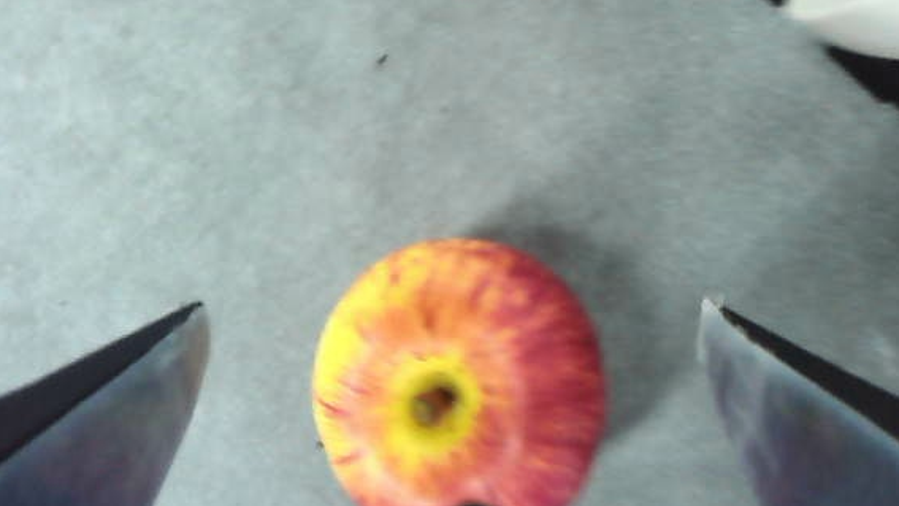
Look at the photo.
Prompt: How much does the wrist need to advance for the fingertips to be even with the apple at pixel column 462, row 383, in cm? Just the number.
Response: 1.3

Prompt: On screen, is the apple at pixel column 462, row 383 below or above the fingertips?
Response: Below.

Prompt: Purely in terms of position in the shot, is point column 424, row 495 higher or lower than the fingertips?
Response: Lower.

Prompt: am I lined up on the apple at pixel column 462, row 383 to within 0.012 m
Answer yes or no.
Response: No.

